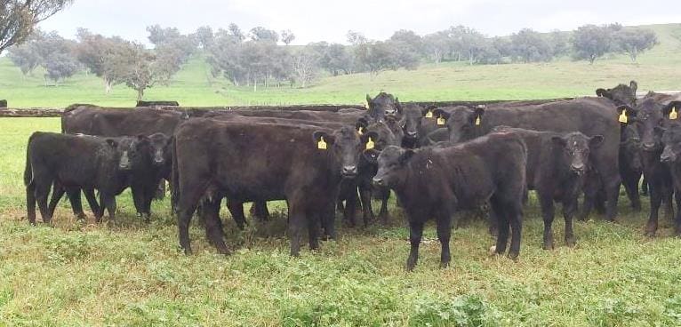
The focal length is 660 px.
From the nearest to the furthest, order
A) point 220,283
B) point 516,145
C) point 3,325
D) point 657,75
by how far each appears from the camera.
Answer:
point 3,325 < point 220,283 < point 516,145 < point 657,75

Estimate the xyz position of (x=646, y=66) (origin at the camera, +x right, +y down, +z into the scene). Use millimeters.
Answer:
(35777, -11372, 77312)

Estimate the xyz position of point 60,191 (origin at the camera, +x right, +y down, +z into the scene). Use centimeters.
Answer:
(-462, 46, 1095)

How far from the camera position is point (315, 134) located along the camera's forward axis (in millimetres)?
8781

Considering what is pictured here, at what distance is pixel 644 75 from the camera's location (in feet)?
209

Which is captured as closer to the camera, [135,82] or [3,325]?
[3,325]

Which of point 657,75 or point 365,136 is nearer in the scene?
point 365,136

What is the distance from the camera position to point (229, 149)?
9016 millimetres

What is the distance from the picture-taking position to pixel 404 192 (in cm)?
818

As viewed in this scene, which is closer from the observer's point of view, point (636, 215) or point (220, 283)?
point (220, 283)

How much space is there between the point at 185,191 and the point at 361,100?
1709 inches

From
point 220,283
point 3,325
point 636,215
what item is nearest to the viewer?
point 3,325

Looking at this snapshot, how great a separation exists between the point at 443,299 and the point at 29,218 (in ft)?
23.0

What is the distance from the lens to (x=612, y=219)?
10945mm

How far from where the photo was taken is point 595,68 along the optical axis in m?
74.9

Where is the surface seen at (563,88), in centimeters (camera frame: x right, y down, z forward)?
(1980, -668, 5884)

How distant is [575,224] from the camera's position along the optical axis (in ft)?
34.5

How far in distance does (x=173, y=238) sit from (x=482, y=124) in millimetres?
5689

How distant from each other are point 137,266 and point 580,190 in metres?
6.58

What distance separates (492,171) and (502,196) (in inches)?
16.5

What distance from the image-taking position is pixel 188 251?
345 inches

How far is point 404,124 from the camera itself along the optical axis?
40.8 ft

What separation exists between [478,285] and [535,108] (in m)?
5.75
